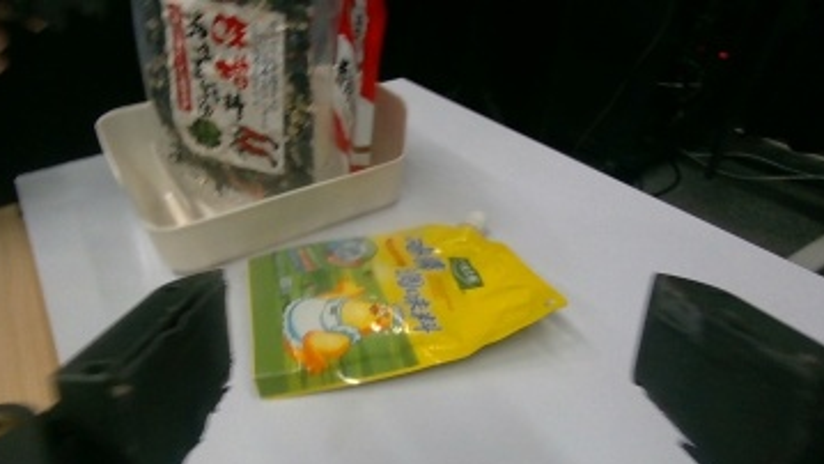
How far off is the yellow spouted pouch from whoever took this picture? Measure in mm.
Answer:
It's about 331 mm away.
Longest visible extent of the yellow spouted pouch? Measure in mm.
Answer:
Around 198 mm long.
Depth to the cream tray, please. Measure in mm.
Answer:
Its depth is about 367 mm.
